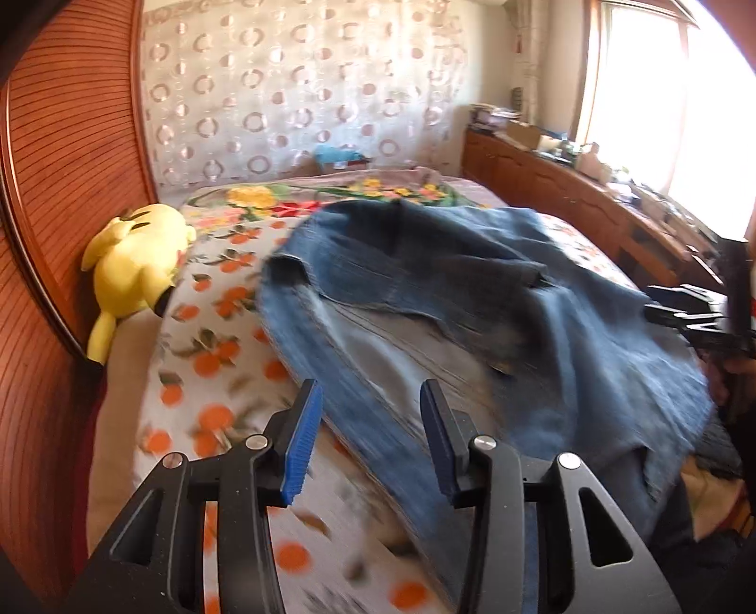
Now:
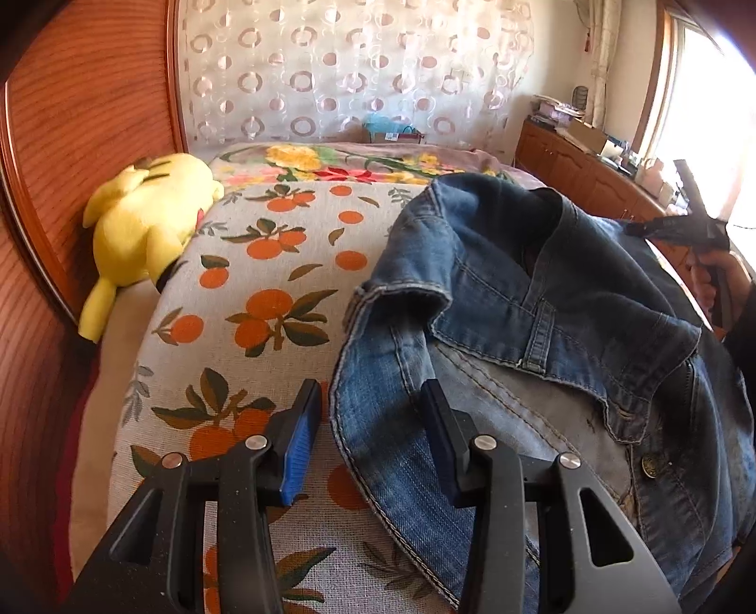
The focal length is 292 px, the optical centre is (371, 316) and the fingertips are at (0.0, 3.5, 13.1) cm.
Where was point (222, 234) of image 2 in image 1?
[204, 261]
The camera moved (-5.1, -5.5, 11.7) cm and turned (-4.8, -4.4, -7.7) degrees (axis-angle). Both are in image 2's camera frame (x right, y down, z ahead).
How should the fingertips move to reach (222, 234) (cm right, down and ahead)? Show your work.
Same point in image 1: (204, 261)
Lens distortion: too large to triangulate
Depth by eye: about 20.1 cm
Right of the camera: about -11.7 cm
Down from the camera: about -6.5 cm
From the fingertips = (right, down, depth) - fingertips = (-11.7, -6.5, 20.1) - (0.0, 3.5, 13.1) = (-11.7, -10.0, 7.0) cm
Would the fingertips close on that exact spot? no
